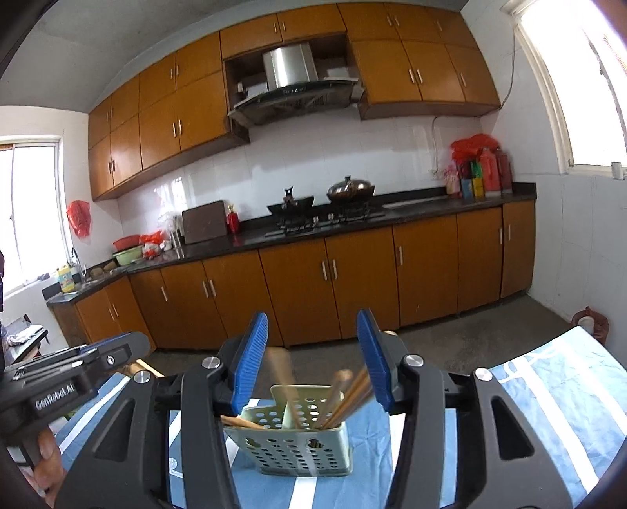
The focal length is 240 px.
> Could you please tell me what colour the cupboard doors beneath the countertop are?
The cupboard doors beneath the countertop are brown.
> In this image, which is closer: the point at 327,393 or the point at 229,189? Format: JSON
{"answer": "point at 327,393"}
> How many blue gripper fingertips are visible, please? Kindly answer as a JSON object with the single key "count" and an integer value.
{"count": 2}
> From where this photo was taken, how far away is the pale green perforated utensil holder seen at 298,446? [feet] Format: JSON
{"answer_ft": 0.6}
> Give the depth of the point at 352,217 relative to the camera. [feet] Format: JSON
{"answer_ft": 4.6}
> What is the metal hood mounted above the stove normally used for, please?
Extracting smoke and cooking fumes
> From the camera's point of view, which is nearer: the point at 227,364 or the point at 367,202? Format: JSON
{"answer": "point at 227,364"}
